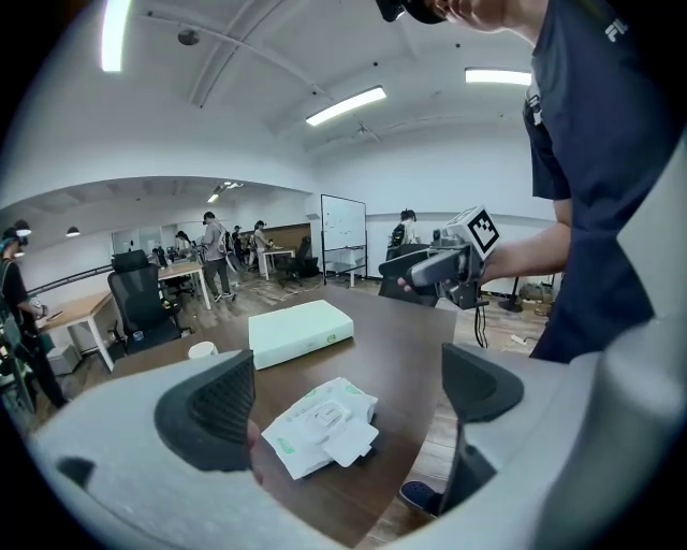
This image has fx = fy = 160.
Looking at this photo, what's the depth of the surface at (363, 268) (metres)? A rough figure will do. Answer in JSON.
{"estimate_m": 3.79}

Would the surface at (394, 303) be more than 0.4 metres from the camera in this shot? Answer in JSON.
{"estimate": true}

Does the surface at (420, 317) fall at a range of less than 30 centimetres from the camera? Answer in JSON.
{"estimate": false}

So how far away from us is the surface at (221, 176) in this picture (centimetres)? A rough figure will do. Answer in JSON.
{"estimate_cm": 204}

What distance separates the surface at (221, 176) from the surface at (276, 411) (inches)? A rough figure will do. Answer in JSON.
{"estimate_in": 128}

